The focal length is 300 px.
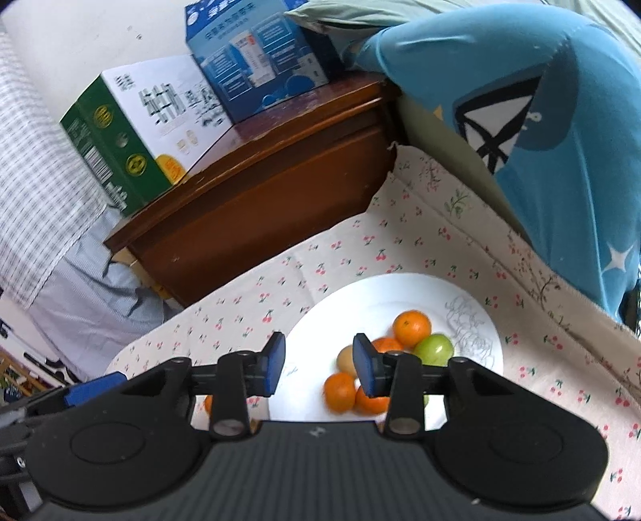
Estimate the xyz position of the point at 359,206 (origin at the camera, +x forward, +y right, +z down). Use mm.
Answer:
(425, 62, -91)

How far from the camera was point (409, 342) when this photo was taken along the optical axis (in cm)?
23.1

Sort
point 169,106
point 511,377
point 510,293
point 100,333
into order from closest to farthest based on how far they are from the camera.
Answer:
point 511,377
point 510,293
point 169,106
point 100,333

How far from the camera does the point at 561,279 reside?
0.143 m

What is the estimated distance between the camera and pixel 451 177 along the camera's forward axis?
0.254 metres

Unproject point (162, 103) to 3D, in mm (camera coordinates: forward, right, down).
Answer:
(362, -237, -254)

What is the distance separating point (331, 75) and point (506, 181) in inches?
17.04

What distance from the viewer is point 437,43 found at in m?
0.160

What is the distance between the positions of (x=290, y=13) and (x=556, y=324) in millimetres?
512

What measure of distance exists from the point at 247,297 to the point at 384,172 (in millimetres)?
256

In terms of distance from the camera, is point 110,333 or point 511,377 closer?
point 511,377

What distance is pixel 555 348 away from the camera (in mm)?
169

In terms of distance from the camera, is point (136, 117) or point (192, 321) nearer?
point (136, 117)

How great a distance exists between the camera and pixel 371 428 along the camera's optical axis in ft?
0.184

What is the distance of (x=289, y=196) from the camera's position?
1.332ft

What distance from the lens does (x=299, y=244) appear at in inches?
16.90

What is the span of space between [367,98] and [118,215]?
735 millimetres
